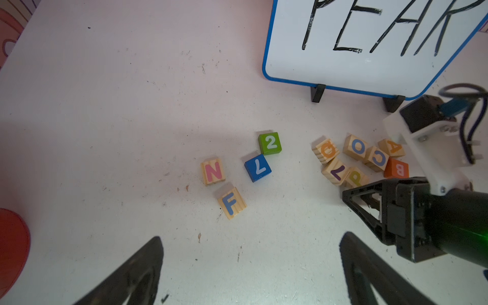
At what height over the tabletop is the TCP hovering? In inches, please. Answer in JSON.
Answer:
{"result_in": 5.7}
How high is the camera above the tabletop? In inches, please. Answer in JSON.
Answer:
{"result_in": 9.9}
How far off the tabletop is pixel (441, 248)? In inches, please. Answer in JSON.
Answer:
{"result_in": 3.8}
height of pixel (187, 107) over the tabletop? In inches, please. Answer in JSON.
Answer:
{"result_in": 0.0}
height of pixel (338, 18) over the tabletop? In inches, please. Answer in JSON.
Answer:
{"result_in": 3.9}
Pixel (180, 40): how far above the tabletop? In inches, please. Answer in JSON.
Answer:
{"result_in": 0.0}
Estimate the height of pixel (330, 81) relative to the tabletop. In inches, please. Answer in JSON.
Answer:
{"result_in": 1.1}
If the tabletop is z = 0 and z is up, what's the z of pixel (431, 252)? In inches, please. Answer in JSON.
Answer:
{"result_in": 3.7}
